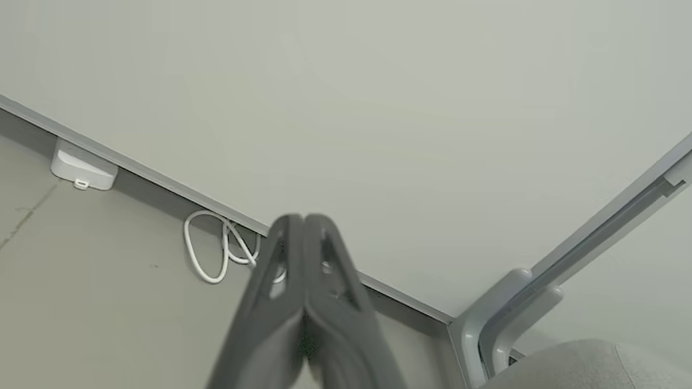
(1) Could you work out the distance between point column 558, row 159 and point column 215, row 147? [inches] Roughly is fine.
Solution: 20 in.
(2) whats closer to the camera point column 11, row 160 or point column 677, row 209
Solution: Point column 11, row 160.
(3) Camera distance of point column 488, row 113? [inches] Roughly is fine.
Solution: 29 in.
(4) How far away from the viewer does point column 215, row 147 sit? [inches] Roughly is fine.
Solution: 30 in.
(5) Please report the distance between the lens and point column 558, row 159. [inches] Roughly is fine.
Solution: 31 in.
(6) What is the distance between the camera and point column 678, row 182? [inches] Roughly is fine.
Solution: 32 in.
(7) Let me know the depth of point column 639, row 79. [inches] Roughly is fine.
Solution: 28 in.
